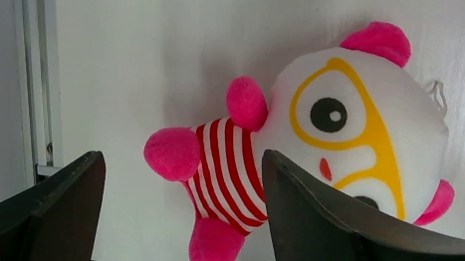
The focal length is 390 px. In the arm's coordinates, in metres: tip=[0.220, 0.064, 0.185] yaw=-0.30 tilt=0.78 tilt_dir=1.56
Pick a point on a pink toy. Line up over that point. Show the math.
Pink toy: pixel (212, 157)
Where the gripper would land: (230, 118)
Offset right in the image ≈ -0.011 m
Offset up in the image ≈ -0.026 m
Image right, in the arm's axes = (cos(yaw), sin(yaw)) = (cos(-0.30), sin(-0.30)) = (0.955, -0.296)
Image up, in the arm's axes = (-sin(yaw), cos(yaw)) = (0.296, 0.955)
Move = offset right × image right + offset up × image up = -0.011 × (0.955, -0.296) + (-0.026) × (0.296, 0.955) = (-0.018, -0.022) m
Target = tip + move = (0.220, 0.064) + (-0.018, -0.022) = (0.202, 0.042) m
Length of the move = √((-0.018)² + (-0.022)²) = 0.028 m
Lined up to begin with (within 0.02 m)? 0.028 ≥ 0.02, so no
